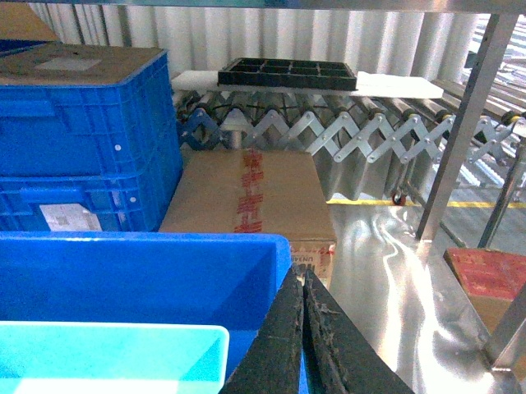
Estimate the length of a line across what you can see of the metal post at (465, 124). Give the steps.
True span ≈ 4.8 cm
Edge pixels: (454, 121), (474, 128)
Span in the image = √((474 - 454)² + (128 - 121)²) = 21 px
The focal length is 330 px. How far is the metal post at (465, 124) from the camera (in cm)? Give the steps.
Distance from the camera = focal length · true span / span in the image = 330 · 4.8 / 21 = 75.4 cm
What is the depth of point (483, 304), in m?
0.866
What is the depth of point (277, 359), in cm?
6.3
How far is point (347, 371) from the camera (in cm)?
6.2
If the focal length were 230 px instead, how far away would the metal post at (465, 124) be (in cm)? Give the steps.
Distance from the camera = focal length · true span / span in the image = 230 · 4.8 / 21 = 52.6 cm
